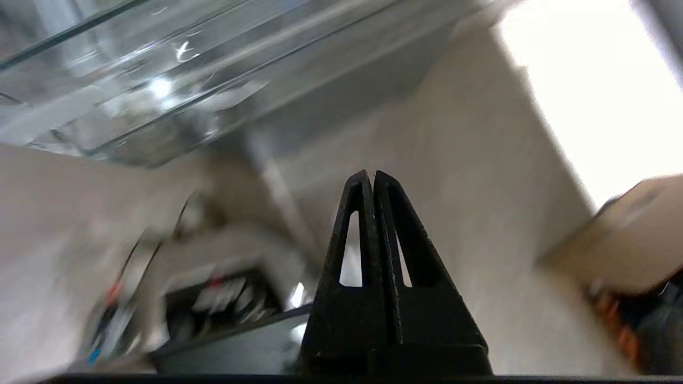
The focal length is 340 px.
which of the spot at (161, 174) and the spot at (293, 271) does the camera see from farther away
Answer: The spot at (161, 174).
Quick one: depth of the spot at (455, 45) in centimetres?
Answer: Approximately 105.6 cm.
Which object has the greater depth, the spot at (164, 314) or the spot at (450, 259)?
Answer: The spot at (450, 259).
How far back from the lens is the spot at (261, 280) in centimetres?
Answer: Approximately 85.7 cm.
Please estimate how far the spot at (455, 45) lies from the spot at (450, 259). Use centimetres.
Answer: Approximately 67.6 cm.
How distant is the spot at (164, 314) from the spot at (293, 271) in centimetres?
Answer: Approximately 33.5 cm.
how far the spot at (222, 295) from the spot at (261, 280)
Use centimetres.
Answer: Approximately 10.0 cm.
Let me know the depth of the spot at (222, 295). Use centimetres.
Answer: Approximately 84.7 cm.
